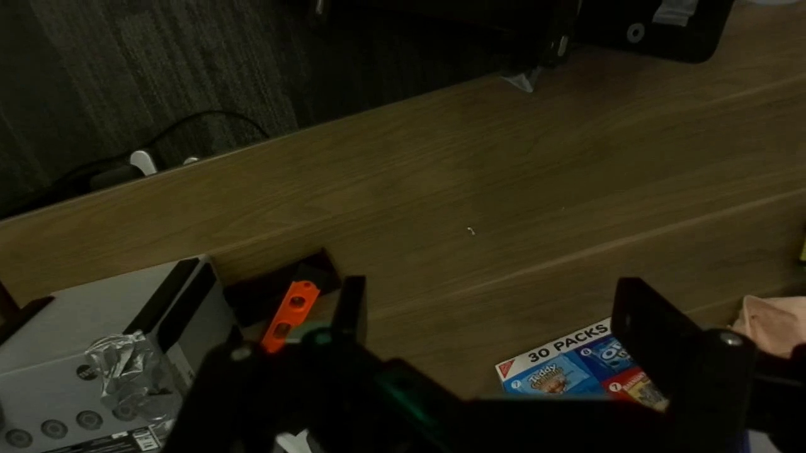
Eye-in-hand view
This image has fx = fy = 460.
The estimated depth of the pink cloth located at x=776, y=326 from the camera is 705 mm.
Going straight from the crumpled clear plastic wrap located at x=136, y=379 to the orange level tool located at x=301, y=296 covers 231 mm.
